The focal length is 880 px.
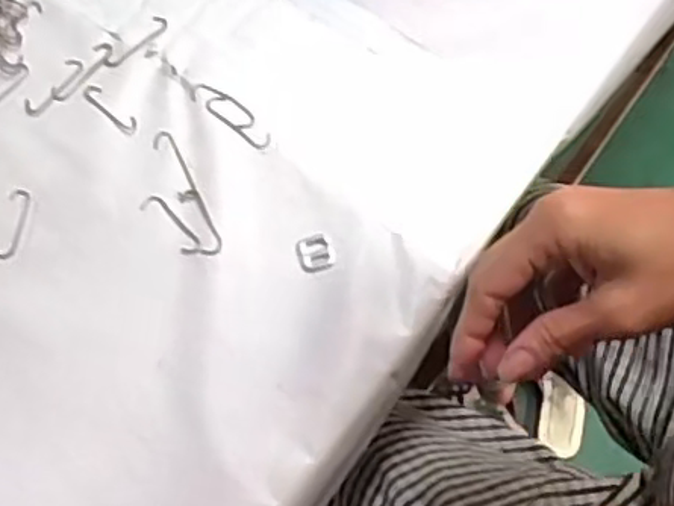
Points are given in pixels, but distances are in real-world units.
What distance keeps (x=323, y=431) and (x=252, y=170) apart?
0.147 m

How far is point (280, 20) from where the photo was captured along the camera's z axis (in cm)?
51.2

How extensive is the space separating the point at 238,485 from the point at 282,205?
0.485 feet

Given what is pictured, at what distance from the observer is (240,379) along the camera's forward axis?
0.435m

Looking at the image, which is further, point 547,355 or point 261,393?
point 261,393

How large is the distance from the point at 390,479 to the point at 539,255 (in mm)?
244

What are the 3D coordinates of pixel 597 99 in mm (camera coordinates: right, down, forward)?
(150, -89, 509)

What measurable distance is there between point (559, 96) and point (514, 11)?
60 mm

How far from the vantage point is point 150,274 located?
45.7cm

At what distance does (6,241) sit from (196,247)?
0.101 meters

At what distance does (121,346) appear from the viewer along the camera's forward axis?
1.447 ft

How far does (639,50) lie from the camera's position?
52.7 centimetres

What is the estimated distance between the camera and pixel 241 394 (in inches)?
17.03

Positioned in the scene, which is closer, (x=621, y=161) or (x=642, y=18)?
(x=642, y=18)

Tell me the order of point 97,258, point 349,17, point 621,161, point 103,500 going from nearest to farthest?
point 103,500, point 97,258, point 349,17, point 621,161

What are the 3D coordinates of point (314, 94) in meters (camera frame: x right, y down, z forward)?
(-0.013, -0.089, 0.493)

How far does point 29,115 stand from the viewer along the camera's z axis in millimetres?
491

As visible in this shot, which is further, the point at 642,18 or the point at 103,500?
the point at 642,18

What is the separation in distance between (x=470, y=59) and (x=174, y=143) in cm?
17.8

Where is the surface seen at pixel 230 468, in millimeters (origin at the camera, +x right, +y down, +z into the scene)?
(-51, 104, 420)

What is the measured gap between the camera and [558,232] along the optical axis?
34.5 centimetres

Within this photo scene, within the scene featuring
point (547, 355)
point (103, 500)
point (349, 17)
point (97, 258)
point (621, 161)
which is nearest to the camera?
point (547, 355)

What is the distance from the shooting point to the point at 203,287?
0.454m
